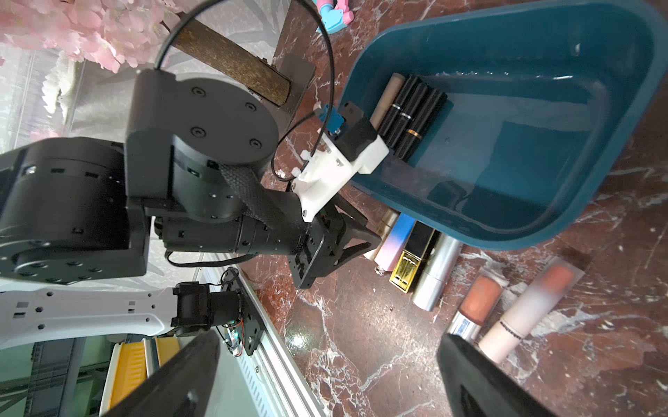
planar end effector move to the teal storage box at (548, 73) (cm): right by 19.0; up by 9.6
hand lateral shift for the beige tube at (560, 275) (cm): right by 17.0
the teal storage box depth (cm): 20.2
